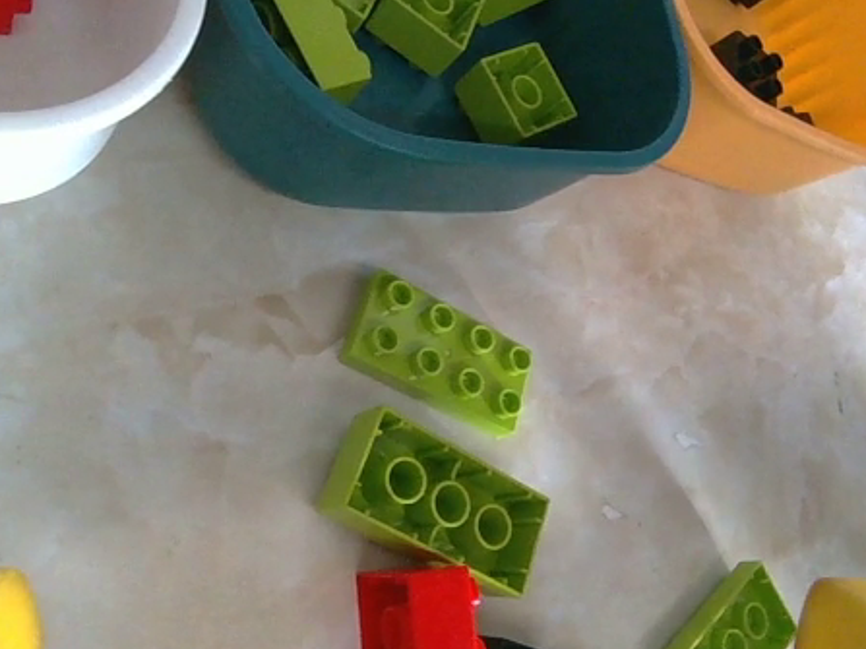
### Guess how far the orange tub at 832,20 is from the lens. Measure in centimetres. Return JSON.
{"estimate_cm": 37.9}

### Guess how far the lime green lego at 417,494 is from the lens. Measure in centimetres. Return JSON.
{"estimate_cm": 21.4}

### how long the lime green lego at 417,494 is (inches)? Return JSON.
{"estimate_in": 2.6}

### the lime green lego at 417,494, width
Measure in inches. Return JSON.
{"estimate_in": 1.3}

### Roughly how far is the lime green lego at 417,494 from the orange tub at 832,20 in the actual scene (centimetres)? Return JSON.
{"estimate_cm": 33.5}

